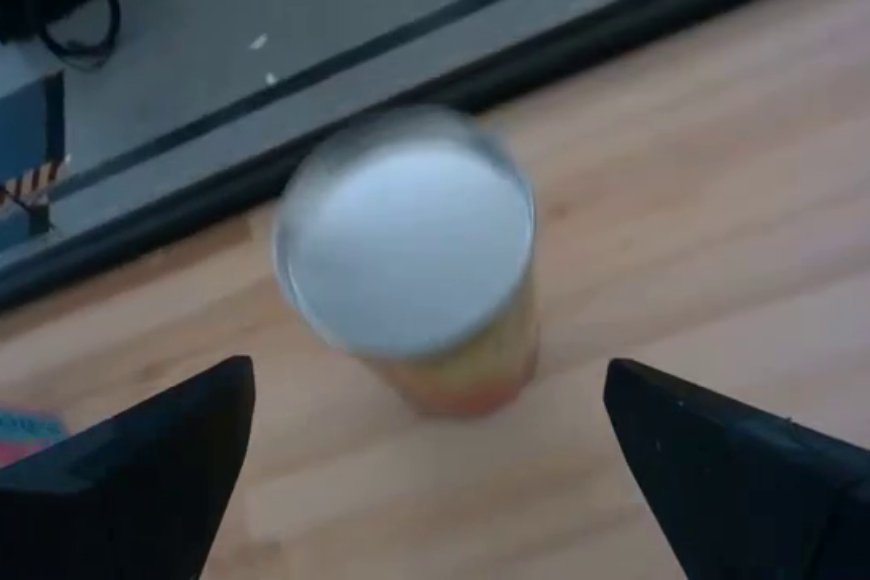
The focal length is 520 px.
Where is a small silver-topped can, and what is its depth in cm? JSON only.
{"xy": [405, 231], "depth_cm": 12.5}
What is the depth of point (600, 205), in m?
0.219
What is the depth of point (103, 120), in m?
1.495
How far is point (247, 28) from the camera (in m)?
1.478
